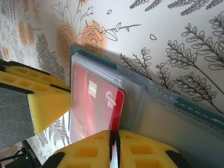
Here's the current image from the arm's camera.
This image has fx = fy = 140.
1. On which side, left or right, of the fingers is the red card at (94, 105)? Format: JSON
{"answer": "left"}
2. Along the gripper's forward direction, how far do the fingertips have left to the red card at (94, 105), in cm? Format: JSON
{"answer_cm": 1.2}
